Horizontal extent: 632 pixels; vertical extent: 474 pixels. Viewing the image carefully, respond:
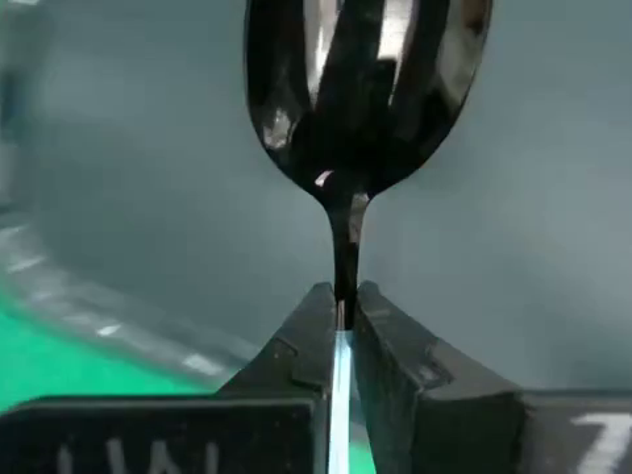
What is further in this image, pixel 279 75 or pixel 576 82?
pixel 576 82

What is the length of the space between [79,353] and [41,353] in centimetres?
2.8

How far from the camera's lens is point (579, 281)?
22.3cm

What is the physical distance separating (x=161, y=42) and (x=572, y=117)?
20.5 cm

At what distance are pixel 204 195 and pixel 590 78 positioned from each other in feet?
0.650

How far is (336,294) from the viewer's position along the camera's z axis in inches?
3.90

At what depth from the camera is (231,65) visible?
215mm

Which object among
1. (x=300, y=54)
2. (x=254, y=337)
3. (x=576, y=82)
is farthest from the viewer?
(x=254, y=337)

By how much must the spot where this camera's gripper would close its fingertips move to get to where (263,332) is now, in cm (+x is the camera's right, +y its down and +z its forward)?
(-4.0, 3.7, 14.0)

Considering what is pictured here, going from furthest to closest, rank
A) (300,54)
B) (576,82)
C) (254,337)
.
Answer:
(254,337)
(576,82)
(300,54)

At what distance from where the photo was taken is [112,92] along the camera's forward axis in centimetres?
22.4

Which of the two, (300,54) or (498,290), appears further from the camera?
(498,290)

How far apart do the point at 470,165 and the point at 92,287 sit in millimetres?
227

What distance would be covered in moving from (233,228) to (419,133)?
15.5 cm

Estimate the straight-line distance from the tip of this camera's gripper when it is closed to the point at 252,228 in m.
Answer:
0.134

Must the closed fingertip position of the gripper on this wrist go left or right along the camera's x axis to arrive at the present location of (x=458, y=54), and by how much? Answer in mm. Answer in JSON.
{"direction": "right", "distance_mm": 21}

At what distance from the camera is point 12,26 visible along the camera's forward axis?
223mm

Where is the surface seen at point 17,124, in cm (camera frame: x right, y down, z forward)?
(-16.7, -6.3, 23.6)

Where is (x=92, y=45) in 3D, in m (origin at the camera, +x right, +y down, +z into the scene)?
(-0.116, -0.099, 0.219)

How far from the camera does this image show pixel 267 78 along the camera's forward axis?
3.68 inches

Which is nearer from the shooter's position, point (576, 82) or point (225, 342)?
point (576, 82)

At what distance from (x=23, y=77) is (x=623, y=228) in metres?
0.324

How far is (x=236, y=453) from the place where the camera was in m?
0.036

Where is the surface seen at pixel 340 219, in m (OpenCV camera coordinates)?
(0.006, -0.004, 0.100)

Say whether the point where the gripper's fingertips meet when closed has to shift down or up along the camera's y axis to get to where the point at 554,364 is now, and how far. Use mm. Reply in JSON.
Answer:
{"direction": "down", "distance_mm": 51}

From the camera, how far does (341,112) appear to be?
0.094m

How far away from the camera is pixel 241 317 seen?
248mm
